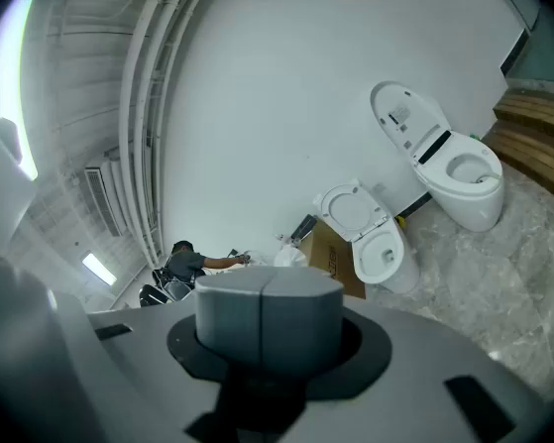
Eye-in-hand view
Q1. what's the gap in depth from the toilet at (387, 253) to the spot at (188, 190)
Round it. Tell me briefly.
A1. by 77 cm

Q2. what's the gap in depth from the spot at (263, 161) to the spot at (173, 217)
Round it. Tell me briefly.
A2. by 97 cm

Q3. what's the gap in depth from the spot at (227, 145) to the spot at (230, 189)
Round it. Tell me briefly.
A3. by 29 cm

